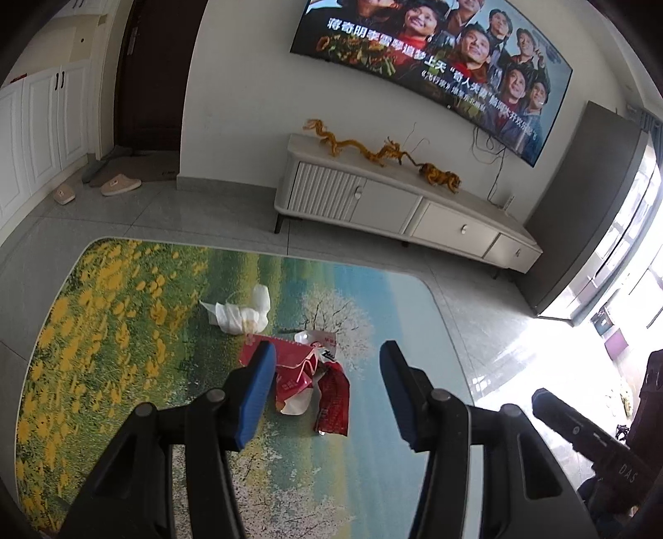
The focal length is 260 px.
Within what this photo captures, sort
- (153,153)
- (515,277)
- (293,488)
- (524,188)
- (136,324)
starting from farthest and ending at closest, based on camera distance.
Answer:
(515,277), (153,153), (524,188), (136,324), (293,488)

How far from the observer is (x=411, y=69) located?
80.3 centimetres

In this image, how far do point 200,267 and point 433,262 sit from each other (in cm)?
136.7

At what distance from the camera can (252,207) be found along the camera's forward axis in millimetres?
1273

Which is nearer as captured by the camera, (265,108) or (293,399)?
(293,399)

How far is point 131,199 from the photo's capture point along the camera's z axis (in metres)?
1.047

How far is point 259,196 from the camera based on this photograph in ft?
4.295

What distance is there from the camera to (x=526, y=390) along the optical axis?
905 mm

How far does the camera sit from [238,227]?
112.5 centimetres

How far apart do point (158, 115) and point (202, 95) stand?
2.797 ft

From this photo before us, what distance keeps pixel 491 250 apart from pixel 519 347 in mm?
617

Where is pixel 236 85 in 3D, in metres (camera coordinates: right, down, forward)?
(-0.423, -0.895, 0.870)

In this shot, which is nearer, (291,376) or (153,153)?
(291,376)

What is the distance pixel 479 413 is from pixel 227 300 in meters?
0.281

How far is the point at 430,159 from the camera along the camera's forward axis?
1197 millimetres

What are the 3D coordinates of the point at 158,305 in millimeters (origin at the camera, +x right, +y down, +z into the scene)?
(-201, 32, 252)

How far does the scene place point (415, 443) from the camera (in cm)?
6.6

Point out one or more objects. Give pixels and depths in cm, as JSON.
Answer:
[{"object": "scenic-print mat", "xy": [124, 332], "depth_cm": 21.3}, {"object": "white TV cabinet", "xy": [398, 203], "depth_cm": 109.5}, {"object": "crumpled white tissue", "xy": [243, 313], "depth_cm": 25.1}]
